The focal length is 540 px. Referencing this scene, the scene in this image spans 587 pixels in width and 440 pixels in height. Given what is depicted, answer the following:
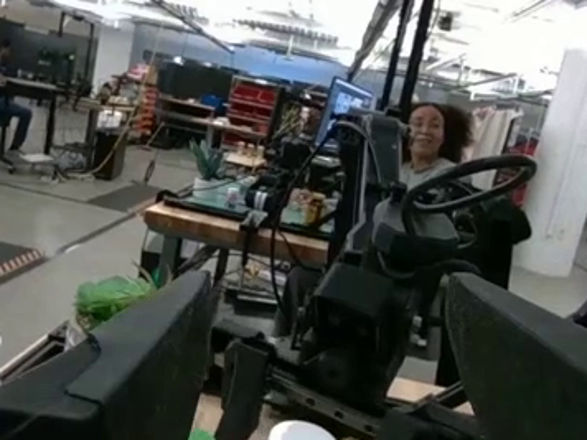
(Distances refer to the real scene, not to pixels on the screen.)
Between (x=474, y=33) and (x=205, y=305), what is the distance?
5.88 meters

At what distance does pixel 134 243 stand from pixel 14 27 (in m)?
2.92

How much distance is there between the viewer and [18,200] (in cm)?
450.2

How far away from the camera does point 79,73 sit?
5.58 metres

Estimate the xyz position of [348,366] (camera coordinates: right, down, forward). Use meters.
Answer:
(0.038, 0.100, 0.368)

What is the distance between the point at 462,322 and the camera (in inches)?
3.88

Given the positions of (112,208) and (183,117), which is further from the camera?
(183,117)

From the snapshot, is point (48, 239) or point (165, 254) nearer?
point (165, 254)

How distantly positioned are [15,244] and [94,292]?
3.35 m

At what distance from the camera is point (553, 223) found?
501.3cm

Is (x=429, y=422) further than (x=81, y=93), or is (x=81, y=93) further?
(x=81, y=93)

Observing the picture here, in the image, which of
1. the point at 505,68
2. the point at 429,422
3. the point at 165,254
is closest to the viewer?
the point at 429,422

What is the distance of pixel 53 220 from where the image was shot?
420.3 centimetres

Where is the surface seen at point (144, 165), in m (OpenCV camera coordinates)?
(-1.668, -0.611, 5.945)

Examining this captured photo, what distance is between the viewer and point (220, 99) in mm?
5728

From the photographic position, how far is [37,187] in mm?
5035

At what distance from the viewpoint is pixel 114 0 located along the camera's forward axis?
5509mm

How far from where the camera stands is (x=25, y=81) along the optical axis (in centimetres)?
526.1

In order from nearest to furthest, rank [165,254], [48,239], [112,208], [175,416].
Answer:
[175,416], [165,254], [48,239], [112,208]

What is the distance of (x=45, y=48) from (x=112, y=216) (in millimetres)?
2141

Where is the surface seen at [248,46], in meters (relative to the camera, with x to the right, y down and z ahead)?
(-0.481, -1.836, 5.604)

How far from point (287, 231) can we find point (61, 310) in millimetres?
1599

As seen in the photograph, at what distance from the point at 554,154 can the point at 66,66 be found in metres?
4.93
